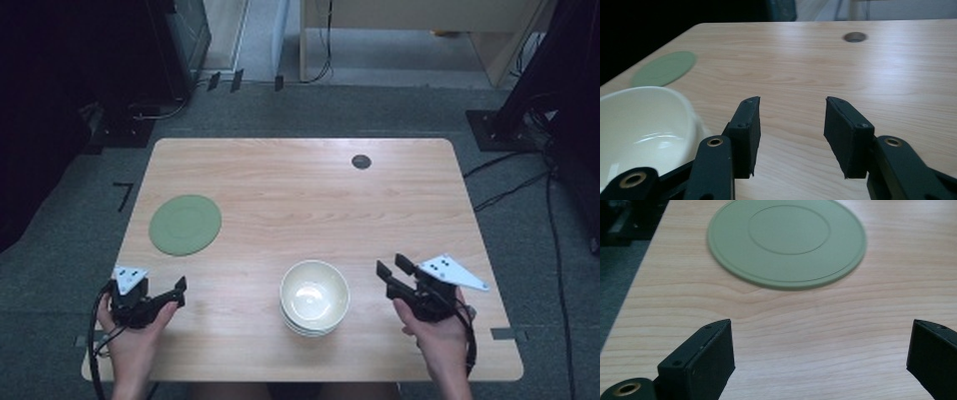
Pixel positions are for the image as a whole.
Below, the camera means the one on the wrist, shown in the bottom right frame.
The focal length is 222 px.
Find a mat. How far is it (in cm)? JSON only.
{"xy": [786, 239], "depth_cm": 21.3}
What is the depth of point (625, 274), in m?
0.99
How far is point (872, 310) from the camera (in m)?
0.18
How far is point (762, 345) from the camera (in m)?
0.15
